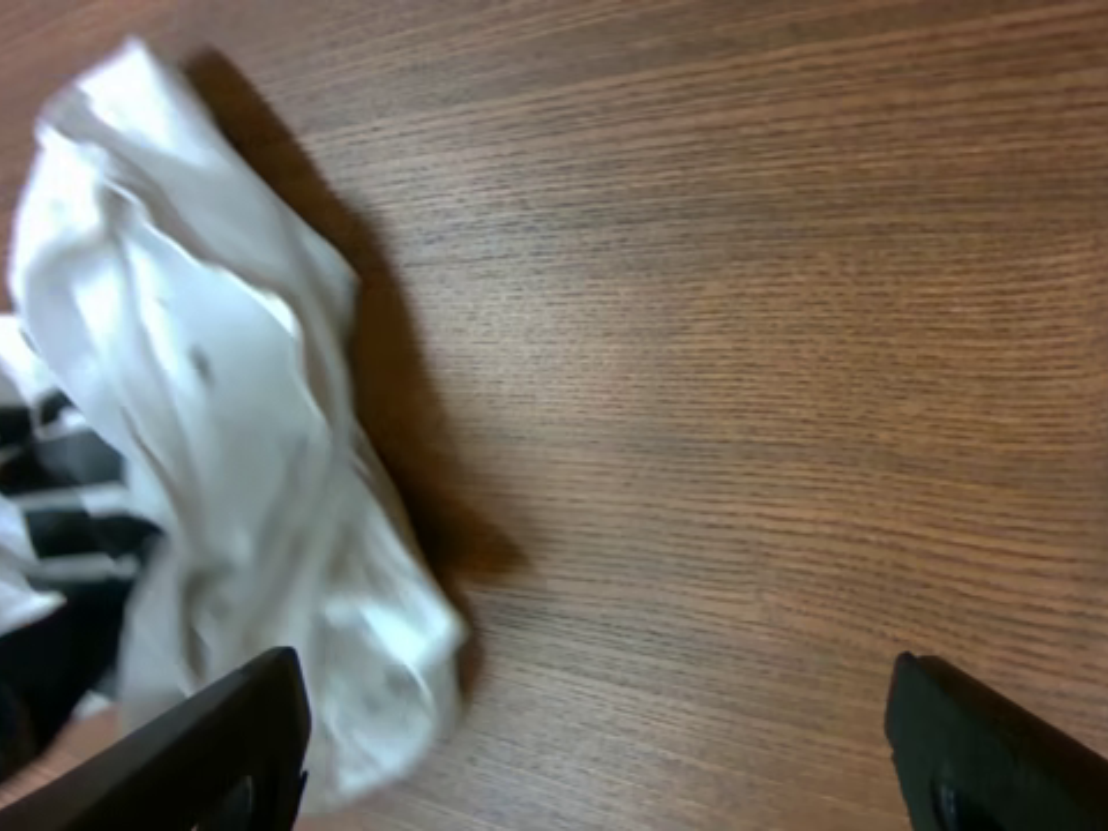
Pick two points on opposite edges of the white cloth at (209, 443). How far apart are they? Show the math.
Physical size: about 25.3 cm
Endpoints: (39, 119), (387, 781)
Size in pixels = sqrt((387 - 39)^2 + (781 - 119)^2) = 748 px
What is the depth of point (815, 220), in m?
0.177
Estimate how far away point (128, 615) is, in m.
0.244
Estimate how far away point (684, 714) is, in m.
0.214
